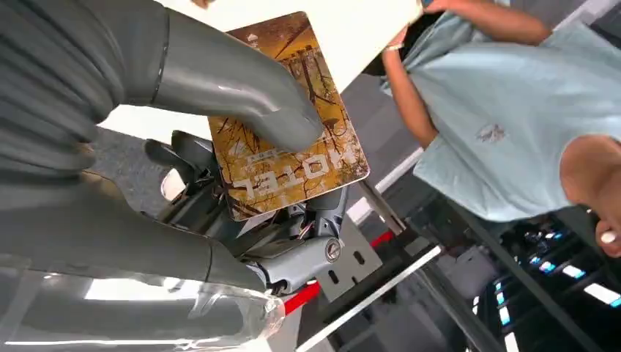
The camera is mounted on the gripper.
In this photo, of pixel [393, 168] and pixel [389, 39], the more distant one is pixel [393, 168].
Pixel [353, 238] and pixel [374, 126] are 1.551 meters apart.
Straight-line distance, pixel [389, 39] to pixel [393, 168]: 2.778 meters.
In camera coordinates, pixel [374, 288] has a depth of 0.907 meters.
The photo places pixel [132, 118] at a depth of 0.392 meters.
